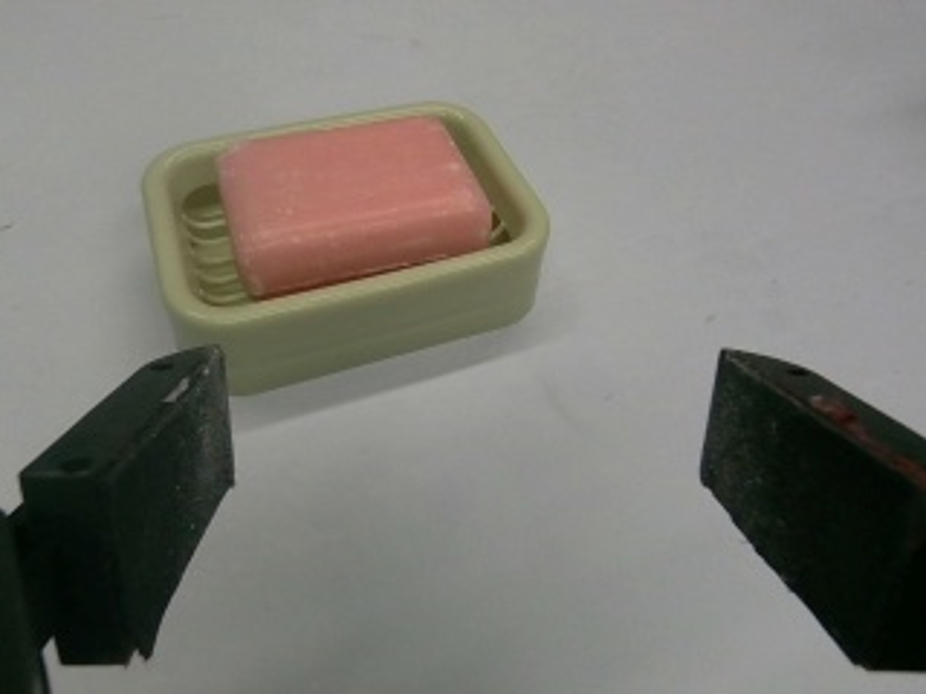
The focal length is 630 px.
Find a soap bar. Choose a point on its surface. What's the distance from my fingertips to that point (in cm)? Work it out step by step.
Where the fingertips would meet: at (461, 389), depth: about 11.4 cm
Soap bar: at (354, 203), depth: about 18.2 cm
Ahead = object depth - fingertip depth = 18.2 - 11.4 = 6.8 cm
Right of the fingertips: about -2.5 cm
Down from the fingertips: about -4.9 cm
Distance = sqrt(ahead^2 + right^2 + down^2) = sqrt(6.8^2 + (-2.5)^2 + (-4.9)^2) = 8.7 cm
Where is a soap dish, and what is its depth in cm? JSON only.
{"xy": [374, 310], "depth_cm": 18.6}
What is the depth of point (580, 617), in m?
0.161
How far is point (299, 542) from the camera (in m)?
0.169
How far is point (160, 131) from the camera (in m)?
0.268
